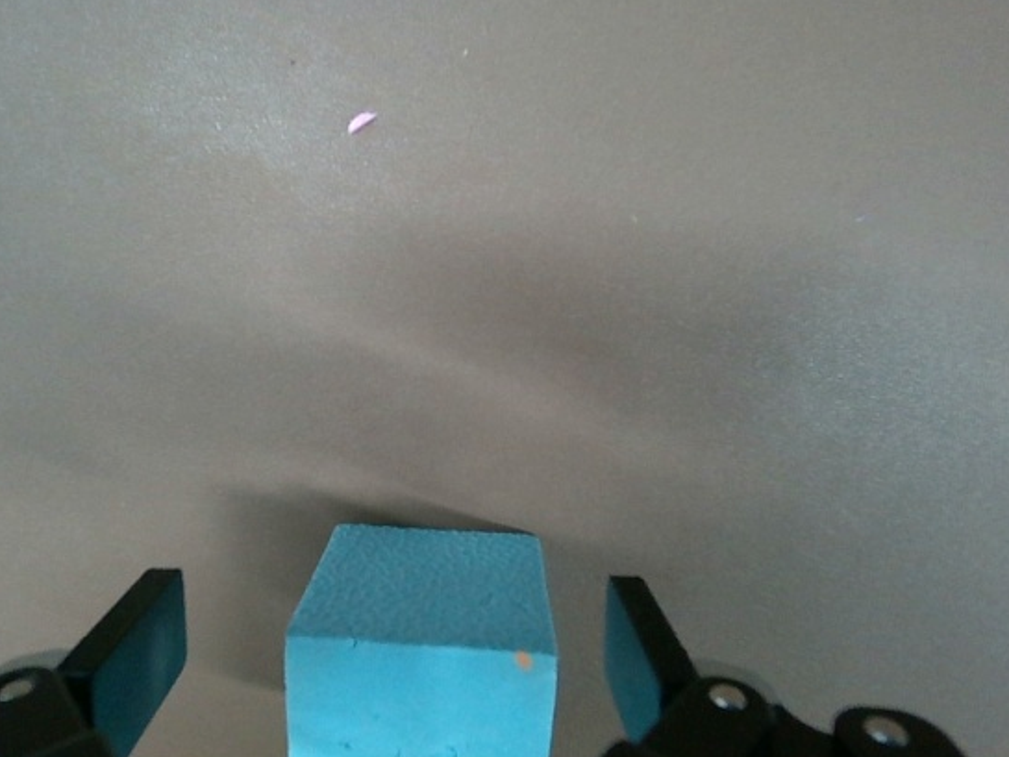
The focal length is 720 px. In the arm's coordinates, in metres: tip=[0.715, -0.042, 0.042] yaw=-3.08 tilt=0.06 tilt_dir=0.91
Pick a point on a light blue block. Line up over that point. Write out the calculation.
Light blue block: at (421, 633)
Going straight down, the gripper lands at: (395, 612)
Offset right in the image ≈ 0.006 m
Offset up in the image ≈ -0.001 m
Image right, in the arm's axes = (cos(yaw), sin(yaw)) = (cos(-3.08), sin(-3.08)) = (-0.998, -0.062)
Image up, in the arm's axes = (-sin(yaw), cos(yaw)) = (0.062, -0.998)
Move = offset right × image right + offset up × image up = 0.006 × (-0.998, -0.062) + (-0.001) × (0.062, -0.998) = (-0.006, 0.001) m
Goal = tip + move = (0.715, -0.042) + (-0.006, 0.001) = (0.709, -0.041) m
Length of the move = √((-0.006)² + 0.001²) = 0.006 m
Lined up before moving (within 0.02 m)? 0.006 < 0.02, so yes
